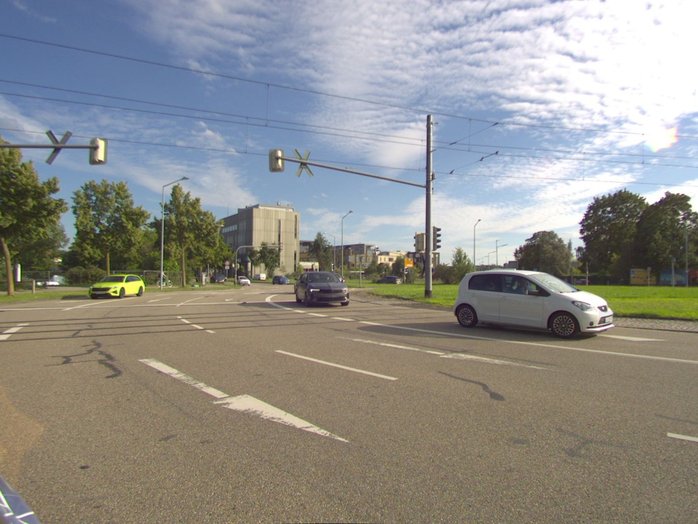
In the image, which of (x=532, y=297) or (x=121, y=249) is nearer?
(x=532, y=297)

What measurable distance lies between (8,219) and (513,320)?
2695 centimetres

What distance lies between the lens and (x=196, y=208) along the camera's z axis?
43645mm

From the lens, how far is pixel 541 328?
9886 mm

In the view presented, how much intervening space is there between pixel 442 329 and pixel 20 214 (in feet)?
89.1

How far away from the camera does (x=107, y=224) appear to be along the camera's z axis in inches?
1350

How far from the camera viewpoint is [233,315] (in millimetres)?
15525

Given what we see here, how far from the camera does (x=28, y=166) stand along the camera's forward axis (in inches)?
1017

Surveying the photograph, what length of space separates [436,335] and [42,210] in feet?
82.7

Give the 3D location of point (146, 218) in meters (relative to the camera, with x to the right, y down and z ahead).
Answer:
(-16.64, -3.49, 35.27)

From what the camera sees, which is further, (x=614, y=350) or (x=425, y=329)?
(x=425, y=329)

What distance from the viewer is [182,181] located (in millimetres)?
39633

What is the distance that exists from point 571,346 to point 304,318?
7.77 metres

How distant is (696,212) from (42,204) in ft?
303

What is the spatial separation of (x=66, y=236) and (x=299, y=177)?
102ft

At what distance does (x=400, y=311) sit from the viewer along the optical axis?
16.2 meters

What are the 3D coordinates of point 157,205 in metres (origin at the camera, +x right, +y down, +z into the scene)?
(-19.95, -5.67, 44.74)

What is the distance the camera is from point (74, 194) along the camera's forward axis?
3443 centimetres

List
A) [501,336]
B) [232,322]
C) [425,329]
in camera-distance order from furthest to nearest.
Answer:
[232,322] → [425,329] → [501,336]

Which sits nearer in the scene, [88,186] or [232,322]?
[232,322]

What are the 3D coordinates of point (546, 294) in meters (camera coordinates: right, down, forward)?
(4.51, 0.71, 10.12)

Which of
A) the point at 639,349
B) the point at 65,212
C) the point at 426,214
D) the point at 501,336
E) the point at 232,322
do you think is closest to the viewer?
the point at 639,349

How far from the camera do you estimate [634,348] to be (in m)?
8.37
